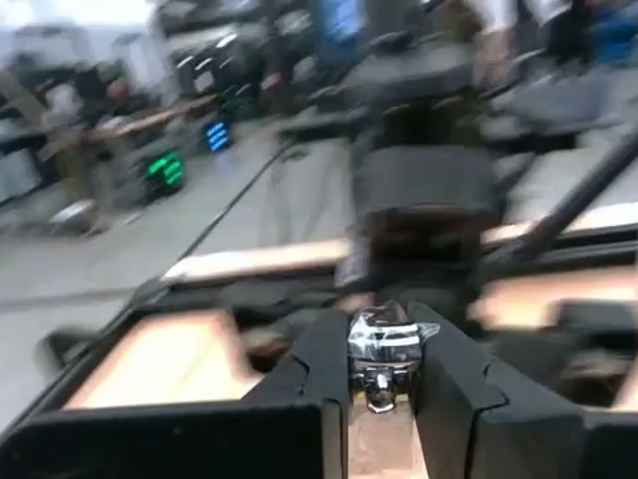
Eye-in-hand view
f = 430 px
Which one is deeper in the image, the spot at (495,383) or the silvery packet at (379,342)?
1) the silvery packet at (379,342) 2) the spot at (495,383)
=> 1)
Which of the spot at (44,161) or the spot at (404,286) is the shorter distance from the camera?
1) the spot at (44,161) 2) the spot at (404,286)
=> 2)
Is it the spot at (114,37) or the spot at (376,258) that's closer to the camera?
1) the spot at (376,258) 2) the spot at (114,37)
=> 1)
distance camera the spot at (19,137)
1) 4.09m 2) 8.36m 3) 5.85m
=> 1)
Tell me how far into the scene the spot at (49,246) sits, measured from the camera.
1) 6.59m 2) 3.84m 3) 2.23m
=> 2)
